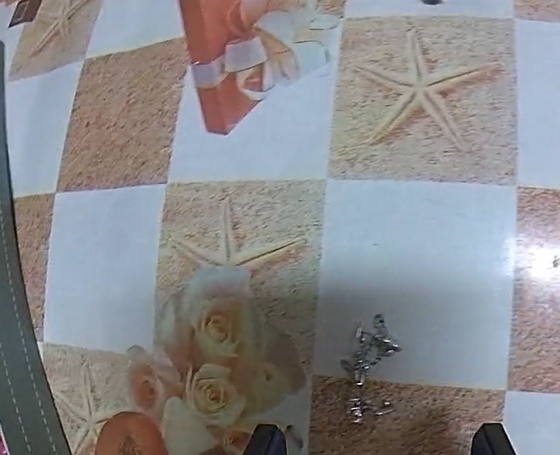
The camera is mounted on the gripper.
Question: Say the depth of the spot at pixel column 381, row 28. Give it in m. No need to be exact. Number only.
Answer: 0.18

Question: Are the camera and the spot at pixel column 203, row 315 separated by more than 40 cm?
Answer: No

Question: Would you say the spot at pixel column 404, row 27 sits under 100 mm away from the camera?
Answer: No

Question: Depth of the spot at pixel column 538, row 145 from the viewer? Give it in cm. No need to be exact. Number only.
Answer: 15

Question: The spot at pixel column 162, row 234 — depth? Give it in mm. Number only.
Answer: 191

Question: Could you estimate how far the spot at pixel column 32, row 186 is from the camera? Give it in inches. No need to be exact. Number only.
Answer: 9

